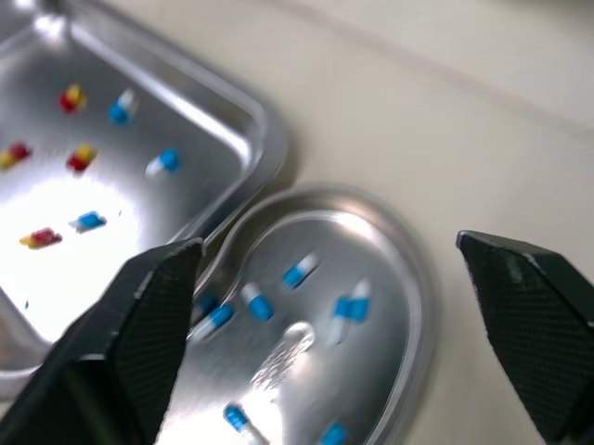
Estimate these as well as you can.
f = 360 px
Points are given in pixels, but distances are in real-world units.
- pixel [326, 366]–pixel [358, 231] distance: 6.8 cm
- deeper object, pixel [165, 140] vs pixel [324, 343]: pixel [165, 140]
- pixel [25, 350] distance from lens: 17.6 cm
